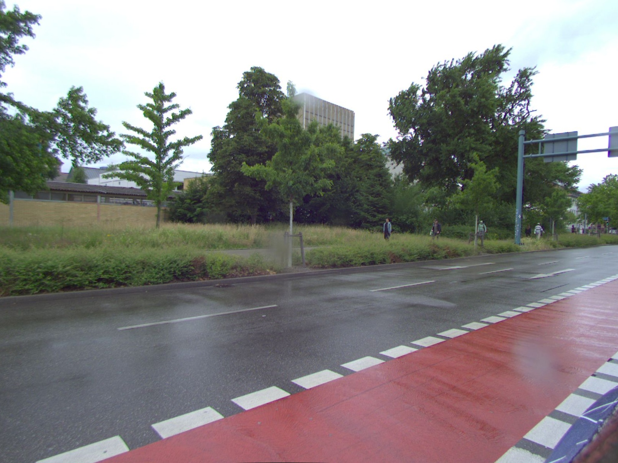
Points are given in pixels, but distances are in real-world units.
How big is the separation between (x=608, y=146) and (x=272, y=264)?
75.7 ft

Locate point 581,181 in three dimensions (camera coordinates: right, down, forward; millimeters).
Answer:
(34890, -6219, 51654)

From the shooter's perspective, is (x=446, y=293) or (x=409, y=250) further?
(x=409, y=250)

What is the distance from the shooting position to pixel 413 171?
4126cm

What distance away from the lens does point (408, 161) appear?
38.8 metres

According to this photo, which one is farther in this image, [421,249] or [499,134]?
[499,134]

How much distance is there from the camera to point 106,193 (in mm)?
27489

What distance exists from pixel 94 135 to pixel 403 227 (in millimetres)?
24894

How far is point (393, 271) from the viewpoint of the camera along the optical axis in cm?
1333

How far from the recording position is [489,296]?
881cm

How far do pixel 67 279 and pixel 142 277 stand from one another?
1.57 metres

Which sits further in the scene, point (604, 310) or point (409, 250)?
point (409, 250)

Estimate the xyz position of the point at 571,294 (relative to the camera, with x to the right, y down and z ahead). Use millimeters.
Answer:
(6168, 1414, 9469)

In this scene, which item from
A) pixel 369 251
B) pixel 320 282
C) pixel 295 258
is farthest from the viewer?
pixel 369 251

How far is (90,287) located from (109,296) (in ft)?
1.58

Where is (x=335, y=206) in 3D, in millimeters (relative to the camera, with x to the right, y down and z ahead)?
(2522, -2320, 37125)

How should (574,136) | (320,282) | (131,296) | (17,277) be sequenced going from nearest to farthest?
(17,277)
(131,296)
(320,282)
(574,136)

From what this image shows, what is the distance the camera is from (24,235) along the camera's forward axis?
46.2ft

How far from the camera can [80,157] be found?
17.1 m

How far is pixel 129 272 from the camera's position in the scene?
868 cm

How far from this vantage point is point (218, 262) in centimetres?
1013

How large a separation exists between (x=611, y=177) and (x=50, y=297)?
311ft

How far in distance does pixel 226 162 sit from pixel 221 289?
14926mm
